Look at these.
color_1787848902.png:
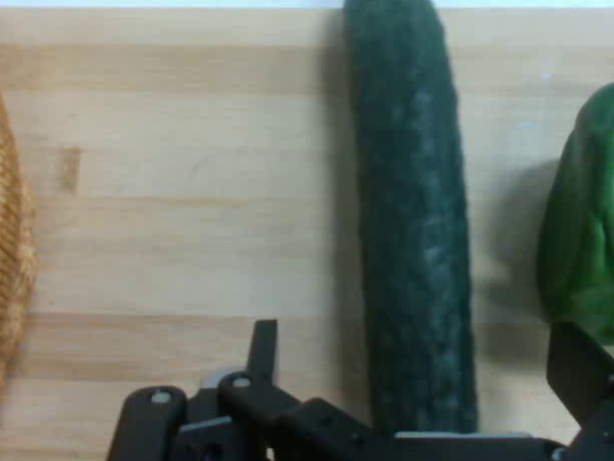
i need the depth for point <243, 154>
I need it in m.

0.248 m

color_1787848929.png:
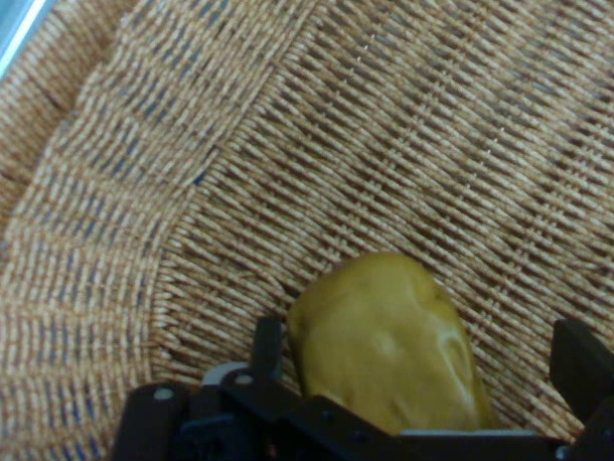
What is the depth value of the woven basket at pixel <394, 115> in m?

0.240 m

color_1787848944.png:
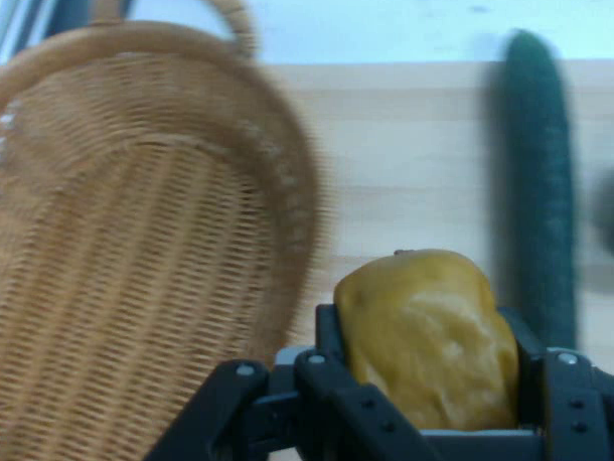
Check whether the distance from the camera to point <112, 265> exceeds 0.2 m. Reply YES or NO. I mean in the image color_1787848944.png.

YES

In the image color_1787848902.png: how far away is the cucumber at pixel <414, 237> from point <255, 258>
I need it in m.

0.067 m

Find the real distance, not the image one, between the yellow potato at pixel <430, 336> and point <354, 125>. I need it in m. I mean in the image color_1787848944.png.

0.278 m

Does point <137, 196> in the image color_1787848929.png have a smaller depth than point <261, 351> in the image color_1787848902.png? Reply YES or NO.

NO

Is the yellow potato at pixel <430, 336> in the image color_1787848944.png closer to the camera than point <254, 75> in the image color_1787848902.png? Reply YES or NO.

YES

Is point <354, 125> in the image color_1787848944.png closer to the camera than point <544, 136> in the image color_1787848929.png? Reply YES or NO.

NO

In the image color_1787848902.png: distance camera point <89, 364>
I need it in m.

0.225 m

